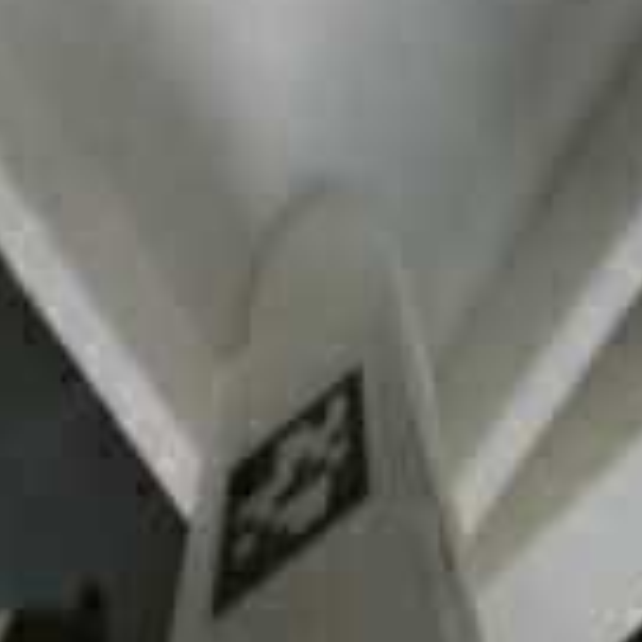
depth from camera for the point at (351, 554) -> 8.1 cm
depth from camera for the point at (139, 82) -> 14.3 cm
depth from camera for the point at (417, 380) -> 10.8 cm
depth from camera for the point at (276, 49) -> 14.2 cm
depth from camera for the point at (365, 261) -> 12.9 cm
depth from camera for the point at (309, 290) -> 13.0 cm
